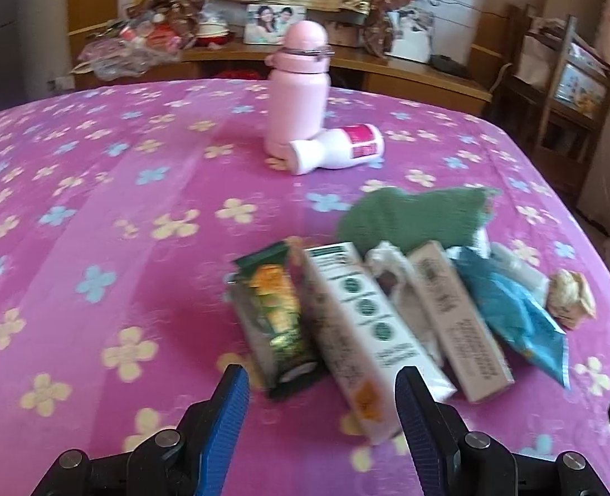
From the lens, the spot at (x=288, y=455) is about 164mm away.
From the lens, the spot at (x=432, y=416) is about 80mm away.
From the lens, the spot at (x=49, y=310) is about 217mm away.
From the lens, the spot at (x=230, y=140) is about 438mm away.
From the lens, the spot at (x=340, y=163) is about 380mm away.
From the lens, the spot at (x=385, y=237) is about 233mm away.
